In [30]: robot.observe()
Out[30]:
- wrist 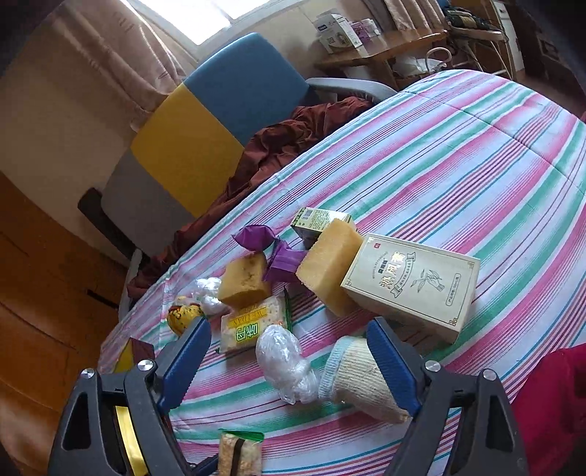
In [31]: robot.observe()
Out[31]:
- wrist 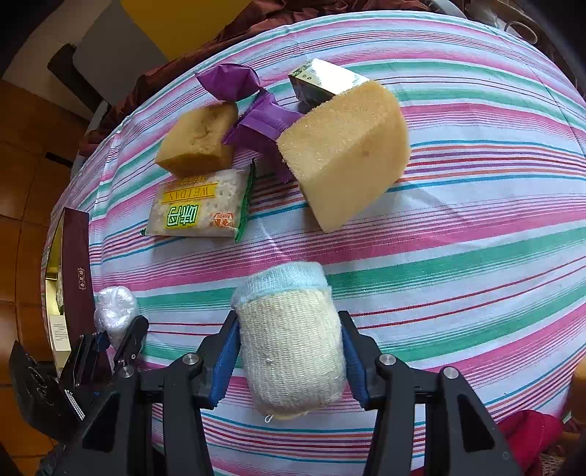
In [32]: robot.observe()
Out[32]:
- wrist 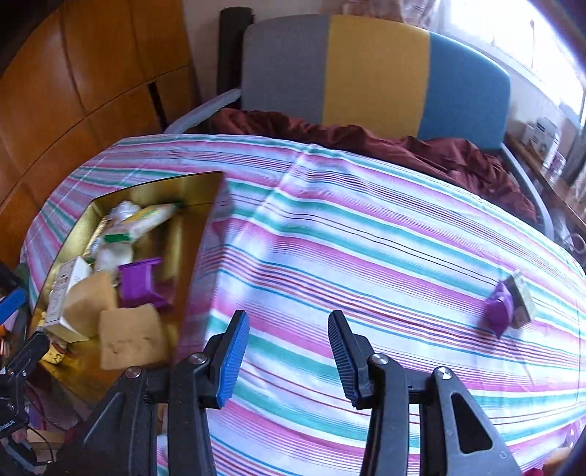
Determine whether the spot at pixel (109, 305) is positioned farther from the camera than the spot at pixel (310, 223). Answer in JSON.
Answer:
{"result": false}
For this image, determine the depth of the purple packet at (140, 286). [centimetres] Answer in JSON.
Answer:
{"result_cm": 19}
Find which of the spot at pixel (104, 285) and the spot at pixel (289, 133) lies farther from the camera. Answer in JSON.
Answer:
{"result": "spot at pixel (289, 133)"}
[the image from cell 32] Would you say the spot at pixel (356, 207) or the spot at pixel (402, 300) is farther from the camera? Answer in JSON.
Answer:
{"result": "spot at pixel (356, 207)"}
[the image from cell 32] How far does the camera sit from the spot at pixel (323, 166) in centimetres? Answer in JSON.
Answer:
{"result_cm": 34}
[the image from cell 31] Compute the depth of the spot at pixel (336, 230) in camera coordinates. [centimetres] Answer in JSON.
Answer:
{"result_cm": 13}
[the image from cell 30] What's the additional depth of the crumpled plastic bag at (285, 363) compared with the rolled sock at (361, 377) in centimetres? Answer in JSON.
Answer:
{"result_cm": 4}
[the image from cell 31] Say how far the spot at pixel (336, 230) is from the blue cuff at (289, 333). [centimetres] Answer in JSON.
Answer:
{"result_cm": 7}
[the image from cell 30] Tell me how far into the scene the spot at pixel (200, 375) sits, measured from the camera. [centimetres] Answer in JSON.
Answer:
{"result_cm": 27}
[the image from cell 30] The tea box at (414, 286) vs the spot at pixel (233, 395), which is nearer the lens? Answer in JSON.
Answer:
{"result": "tea box at (414, 286)"}
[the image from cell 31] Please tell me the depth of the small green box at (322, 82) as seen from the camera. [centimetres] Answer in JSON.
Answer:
{"result_cm": 12}
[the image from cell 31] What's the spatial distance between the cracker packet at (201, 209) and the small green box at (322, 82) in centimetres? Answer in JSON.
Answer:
{"result_cm": 12}
